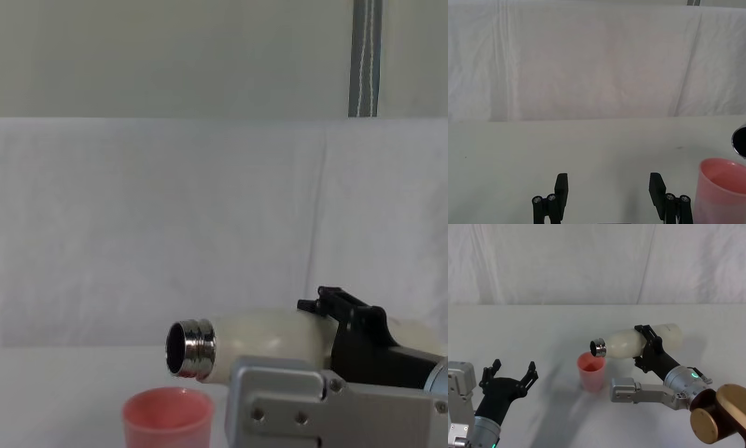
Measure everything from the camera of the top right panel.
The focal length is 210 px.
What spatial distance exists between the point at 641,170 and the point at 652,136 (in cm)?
13.2

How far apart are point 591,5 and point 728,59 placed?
430 millimetres

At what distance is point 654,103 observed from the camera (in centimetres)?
64.7

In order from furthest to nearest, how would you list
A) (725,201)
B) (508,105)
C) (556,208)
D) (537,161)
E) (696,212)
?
(508,105) → (537,161) → (696,212) → (725,201) → (556,208)

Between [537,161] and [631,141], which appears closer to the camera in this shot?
[537,161]

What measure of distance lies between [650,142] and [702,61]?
1.014ft

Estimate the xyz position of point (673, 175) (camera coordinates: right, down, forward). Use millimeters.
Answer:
(142, 118, 391)

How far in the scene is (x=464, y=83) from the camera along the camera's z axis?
54.5cm

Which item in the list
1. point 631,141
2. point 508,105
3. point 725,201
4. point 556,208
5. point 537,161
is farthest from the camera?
point 508,105

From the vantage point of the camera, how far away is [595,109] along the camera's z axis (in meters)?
0.630

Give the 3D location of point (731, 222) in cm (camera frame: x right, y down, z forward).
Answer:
(15.8, 12.9, 24.7)

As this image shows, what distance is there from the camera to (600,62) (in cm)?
56.8

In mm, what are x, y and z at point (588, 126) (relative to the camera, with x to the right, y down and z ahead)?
(-23, 37, 554)

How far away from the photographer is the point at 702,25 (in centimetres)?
56.1

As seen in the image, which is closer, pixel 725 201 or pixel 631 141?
pixel 725 201

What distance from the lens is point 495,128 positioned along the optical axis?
532 millimetres

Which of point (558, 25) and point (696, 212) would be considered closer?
point (696, 212)

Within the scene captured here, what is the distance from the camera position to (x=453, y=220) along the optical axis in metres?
0.291

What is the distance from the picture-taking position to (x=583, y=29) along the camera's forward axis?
522mm

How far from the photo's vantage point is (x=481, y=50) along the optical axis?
517 millimetres

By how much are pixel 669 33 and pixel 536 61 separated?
0.359 metres

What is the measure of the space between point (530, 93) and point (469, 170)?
255mm
